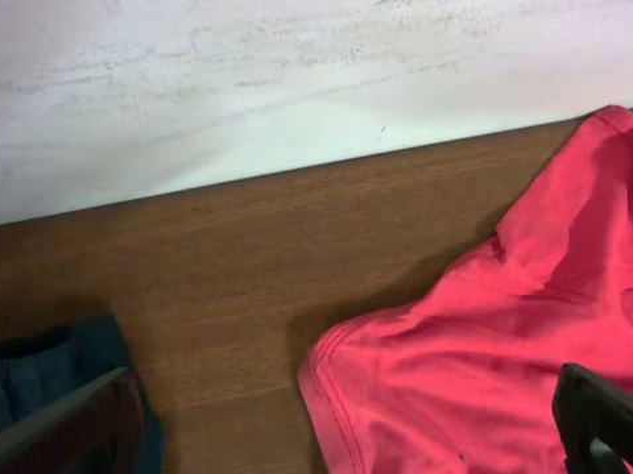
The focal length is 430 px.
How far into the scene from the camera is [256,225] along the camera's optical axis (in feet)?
1.016

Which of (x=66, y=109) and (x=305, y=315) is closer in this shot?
(x=66, y=109)

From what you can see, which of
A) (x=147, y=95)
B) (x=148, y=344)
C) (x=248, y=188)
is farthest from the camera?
(x=248, y=188)

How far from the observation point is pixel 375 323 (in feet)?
0.887

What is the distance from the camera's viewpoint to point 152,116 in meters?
0.233

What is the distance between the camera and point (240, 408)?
27.8 cm

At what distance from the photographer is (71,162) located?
26.3cm

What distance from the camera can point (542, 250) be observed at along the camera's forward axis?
0.927ft

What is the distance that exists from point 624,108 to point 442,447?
28.2 centimetres

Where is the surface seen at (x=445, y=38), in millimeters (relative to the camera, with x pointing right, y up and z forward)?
(65, 100, 210)

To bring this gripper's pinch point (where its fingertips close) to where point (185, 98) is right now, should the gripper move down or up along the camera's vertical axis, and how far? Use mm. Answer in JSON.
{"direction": "up", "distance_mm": 105}

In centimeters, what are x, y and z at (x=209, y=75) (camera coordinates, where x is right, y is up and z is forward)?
(-5.1, 7.8, 21.0)

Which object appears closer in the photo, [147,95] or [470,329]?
[147,95]

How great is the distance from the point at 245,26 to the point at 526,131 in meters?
0.233

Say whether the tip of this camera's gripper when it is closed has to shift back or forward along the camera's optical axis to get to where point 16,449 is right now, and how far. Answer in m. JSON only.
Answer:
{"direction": "back", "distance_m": 0.030}

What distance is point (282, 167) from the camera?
1.040 ft

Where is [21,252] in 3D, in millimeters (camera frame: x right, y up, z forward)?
(-207, -11, 316)

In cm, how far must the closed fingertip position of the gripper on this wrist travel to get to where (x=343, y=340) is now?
17.9

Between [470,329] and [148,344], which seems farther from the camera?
[148,344]

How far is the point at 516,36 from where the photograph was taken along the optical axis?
0.217 m

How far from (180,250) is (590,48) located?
29.1 centimetres

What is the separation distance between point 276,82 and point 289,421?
0.669ft

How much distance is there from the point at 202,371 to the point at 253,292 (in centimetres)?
6.0

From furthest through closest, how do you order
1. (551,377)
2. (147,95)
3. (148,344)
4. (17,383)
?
1. (148,344)
2. (551,377)
3. (17,383)
4. (147,95)

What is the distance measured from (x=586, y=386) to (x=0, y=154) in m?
0.285

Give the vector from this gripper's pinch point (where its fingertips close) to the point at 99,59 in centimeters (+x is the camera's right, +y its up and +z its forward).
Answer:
(-9.9, 11.0, 9.5)

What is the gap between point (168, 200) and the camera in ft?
1.051
